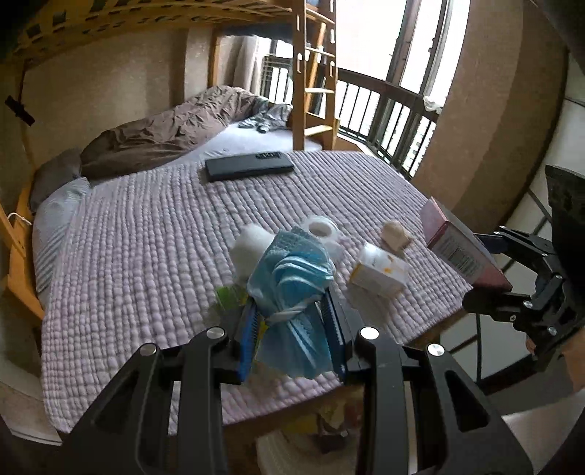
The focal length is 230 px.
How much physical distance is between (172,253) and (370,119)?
6.858 ft

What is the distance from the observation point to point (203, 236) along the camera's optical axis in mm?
265

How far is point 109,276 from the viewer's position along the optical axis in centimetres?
19.7

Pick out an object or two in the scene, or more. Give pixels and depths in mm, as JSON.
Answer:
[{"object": "flat pink-edged box", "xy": [460, 249], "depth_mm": 111}, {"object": "black phone", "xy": [248, 166], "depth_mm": 371}, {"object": "beige crumpled wad", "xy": [395, 234], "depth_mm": 287}, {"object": "crumpled blue face mask", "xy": [292, 289], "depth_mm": 96}, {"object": "green wrapper", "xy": [228, 296], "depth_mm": 200}, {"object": "lilac quilted cloth", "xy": [146, 256], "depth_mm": 229}]

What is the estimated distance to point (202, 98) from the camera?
1.659 metres

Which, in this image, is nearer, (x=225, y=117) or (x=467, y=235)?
(x=467, y=235)

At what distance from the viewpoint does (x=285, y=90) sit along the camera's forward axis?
6.793 ft

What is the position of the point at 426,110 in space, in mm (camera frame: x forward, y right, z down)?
(1095, 900, -849)

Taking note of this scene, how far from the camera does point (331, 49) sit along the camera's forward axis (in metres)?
1.060

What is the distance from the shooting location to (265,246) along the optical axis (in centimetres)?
19.8

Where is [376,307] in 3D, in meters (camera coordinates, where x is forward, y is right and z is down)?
(0.232, 0.098, 0.077)

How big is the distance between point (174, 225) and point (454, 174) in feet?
4.085

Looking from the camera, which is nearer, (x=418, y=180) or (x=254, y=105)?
(x=418, y=180)

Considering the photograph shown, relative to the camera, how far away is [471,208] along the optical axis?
2.907 feet

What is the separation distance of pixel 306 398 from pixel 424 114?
170.7 centimetres

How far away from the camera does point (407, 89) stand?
4.147ft

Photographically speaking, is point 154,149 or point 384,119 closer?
point 154,149

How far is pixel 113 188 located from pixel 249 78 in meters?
2.252
